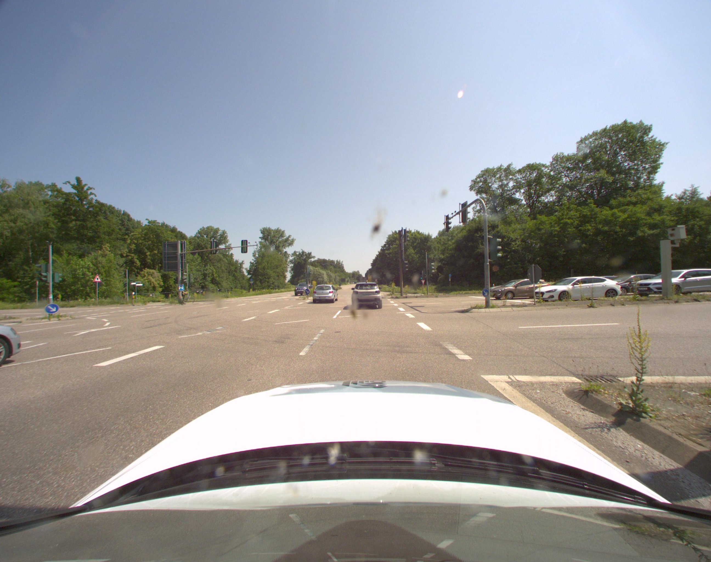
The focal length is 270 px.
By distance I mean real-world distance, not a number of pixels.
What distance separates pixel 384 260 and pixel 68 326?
200 feet

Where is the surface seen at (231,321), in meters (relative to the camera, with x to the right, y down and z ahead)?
(-5.30, 1.72, 10.96)

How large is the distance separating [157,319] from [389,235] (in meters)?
63.9

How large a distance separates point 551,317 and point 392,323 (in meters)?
5.89

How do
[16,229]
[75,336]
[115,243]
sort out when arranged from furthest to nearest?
[115,243] > [16,229] > [75,336]

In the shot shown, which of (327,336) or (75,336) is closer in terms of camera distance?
(327,336)

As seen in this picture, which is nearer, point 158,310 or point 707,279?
point 707,279

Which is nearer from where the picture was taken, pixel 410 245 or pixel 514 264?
pixel 514 264

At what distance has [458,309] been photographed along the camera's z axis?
13.8 meters

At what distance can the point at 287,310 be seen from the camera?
1541 centimetres

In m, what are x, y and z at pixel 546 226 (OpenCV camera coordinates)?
(24.59, -6.87, 35.27)

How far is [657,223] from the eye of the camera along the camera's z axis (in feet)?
95.5

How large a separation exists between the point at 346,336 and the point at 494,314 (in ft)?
23.3

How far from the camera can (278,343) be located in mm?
6716

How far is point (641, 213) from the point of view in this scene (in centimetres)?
3179

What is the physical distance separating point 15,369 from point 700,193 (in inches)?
2270

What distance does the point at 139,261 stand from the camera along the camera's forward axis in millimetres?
69295

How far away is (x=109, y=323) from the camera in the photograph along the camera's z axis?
1330 centimetres

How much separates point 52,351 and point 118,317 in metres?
12.6

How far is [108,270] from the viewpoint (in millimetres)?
38798

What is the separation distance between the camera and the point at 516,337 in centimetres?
673

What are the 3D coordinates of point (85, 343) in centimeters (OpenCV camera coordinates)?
(-777, 179, 753)

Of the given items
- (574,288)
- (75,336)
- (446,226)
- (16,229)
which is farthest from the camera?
(16,229)
